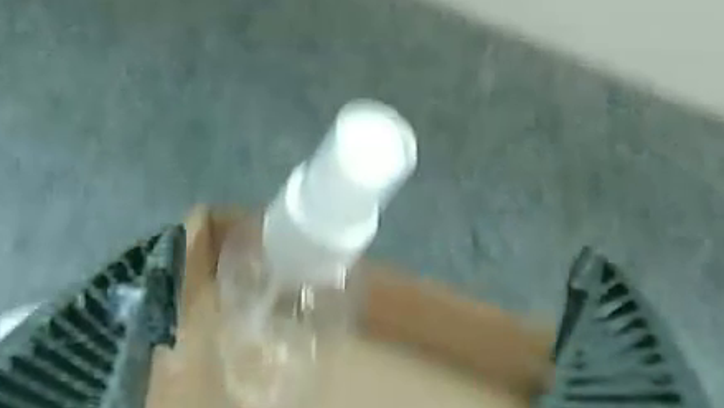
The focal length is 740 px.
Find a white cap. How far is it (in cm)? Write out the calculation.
Location: (322, 220)
Edges: (298, 166), (378, 219)
Size in pixels = sqrt((378 - 298)**2 + (219 - 166)**2) = 96 px
Real size ~ 2.1 cm
Distance = focal length * real size / size in pixels = 740 * 2.1 / 96 = 16.2 cm
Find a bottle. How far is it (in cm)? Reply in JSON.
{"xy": [289, 289], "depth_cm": 18.7}
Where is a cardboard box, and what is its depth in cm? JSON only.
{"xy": [439, 377], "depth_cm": 26.8}
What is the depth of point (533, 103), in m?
0.34
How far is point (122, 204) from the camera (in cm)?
29.8
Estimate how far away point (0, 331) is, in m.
0.26
